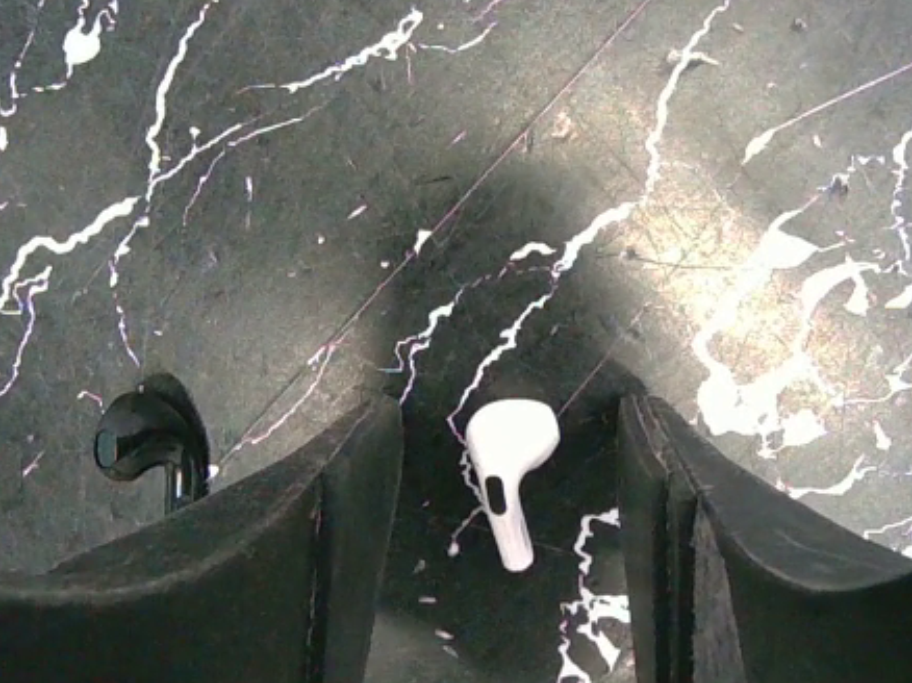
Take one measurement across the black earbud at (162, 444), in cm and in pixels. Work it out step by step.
True span ≈ 1.8 cm
Opposite edges: (106, 476), (201, 423)
Apparent span = √((201 − 106)² + (476 − 423)²) = 109 px
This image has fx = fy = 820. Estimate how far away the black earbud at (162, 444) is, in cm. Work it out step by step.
Depth = focal length × true span / apparent span = 820 × 1.8 / 109 = 13.5 cm
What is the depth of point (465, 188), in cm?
14.8
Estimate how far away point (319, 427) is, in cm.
15.3
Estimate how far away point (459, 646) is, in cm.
15.9
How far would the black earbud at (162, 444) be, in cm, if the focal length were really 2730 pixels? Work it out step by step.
Depth = focal length × true span / apparent span = 2730 × 1.8 / 109 = 45.1 cm
